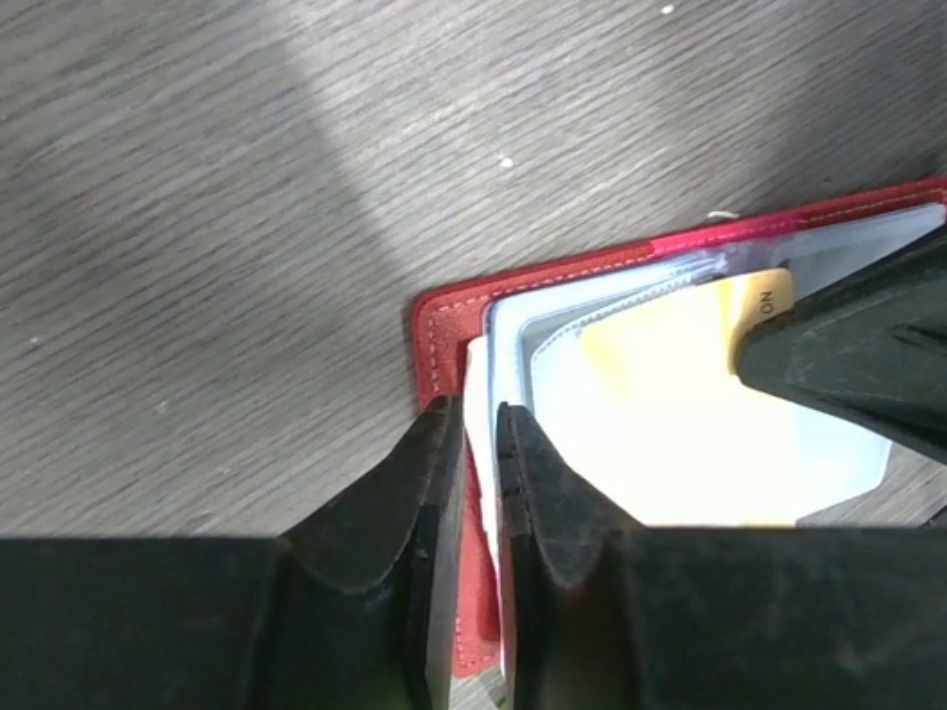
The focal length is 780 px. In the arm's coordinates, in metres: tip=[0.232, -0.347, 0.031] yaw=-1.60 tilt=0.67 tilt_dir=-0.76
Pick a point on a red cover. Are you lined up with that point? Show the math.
Red cover: at (449, 307)
Going straight down, the gripper lands at: (443, 389)
Error right in the picture ≈ 0.003 m
Error up in the picture ≈ 0.017 m
Picture right, in the arm's axes = (cos(yaw), sin(yaw)) = (cos(-1.60), sin(-1.60)) = (-0.029, -1.000)
Picture up, in the arm's axes = (-sin(yaw), cos(yaw)) = (1.000, -0.029)
Move = error right × picture right + error up × picture up = 0.003 × (-0.029, -1.000) + 0.017 × (1.000, -0.029) = (0.017, -0.003) m
New position = tip + move = (0.232, -0.347) + (0.017, -0.003) = (0.249, -0.350) m
Distance to move = √(0.017² + (-0.003)²) = 0.017 m
Lined up (within 0.02 m)? 0.017 < 0.02, so yes
